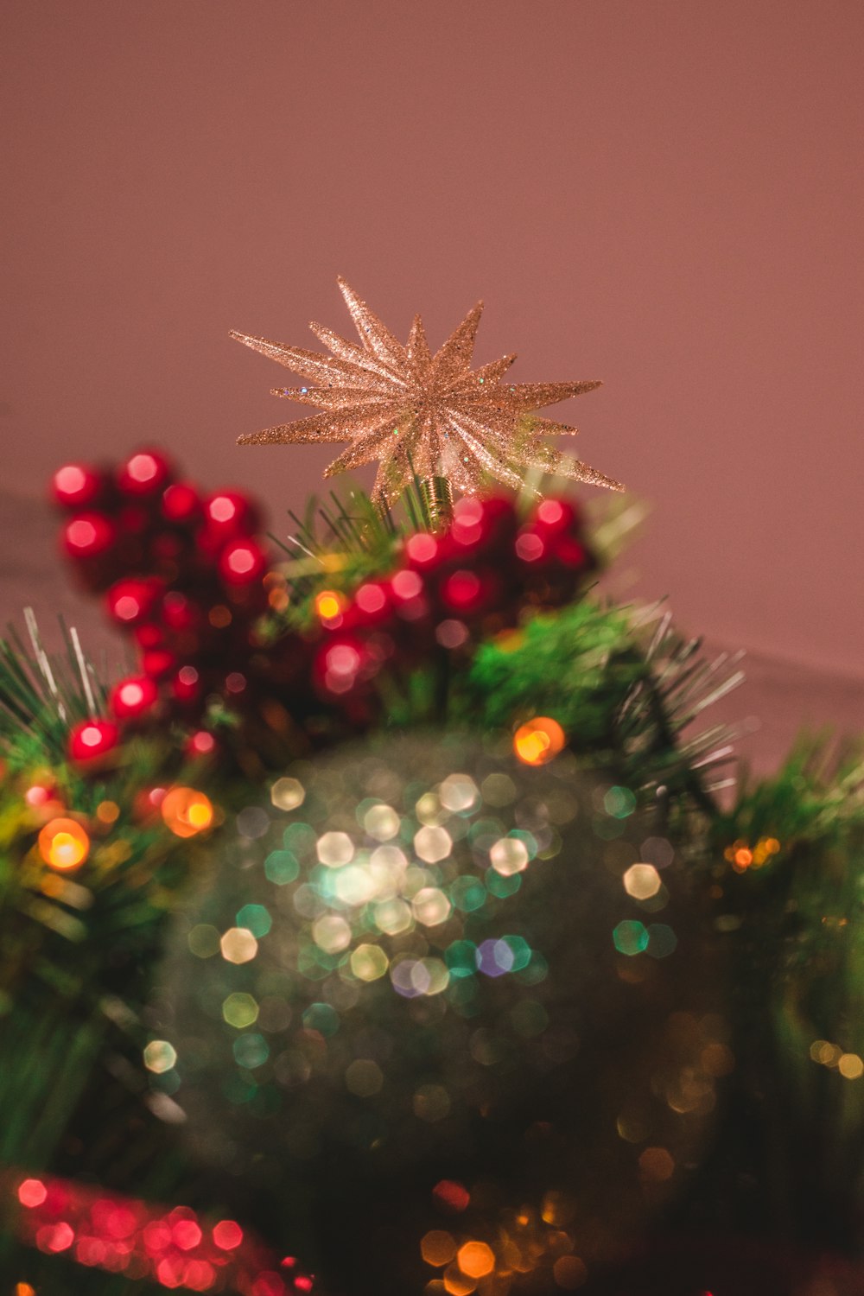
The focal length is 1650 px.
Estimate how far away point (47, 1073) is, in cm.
31.8
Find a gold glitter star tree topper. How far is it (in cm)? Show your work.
Location: (422, 407)
Opposite edges: (231, 333), (619, 485)
Size in the image = √((619 − 231)² + (485 − 333)²) = 417 px
Physical size ≈ 14.0 cm
Distance from the camera = focal length × physical size ÷ size in the image = 1650 × 14.0 ÷ 417 = 55.4 cm
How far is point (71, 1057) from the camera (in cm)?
31.9
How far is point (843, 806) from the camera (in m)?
0.385
